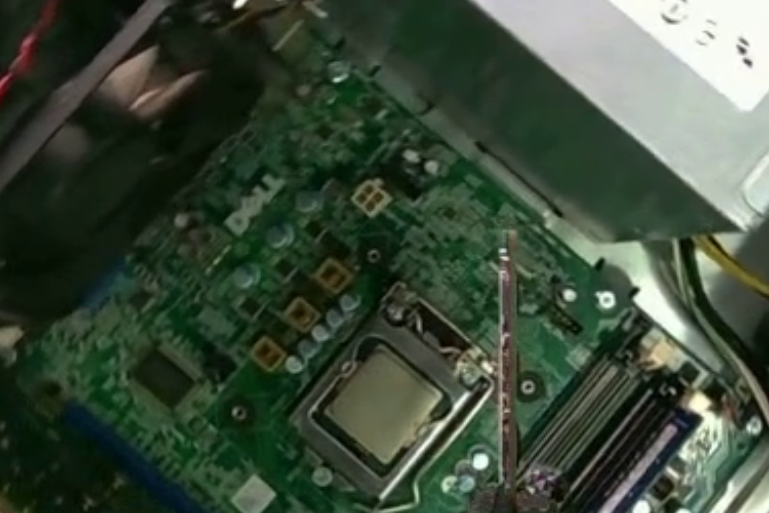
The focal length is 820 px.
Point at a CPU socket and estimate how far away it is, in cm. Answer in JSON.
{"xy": [386, 405], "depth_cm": 29.3}
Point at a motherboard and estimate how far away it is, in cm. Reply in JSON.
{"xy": [257, 415], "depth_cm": 29.7}
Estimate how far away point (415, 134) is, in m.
0.31
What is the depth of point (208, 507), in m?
0.29
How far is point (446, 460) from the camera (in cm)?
29.7
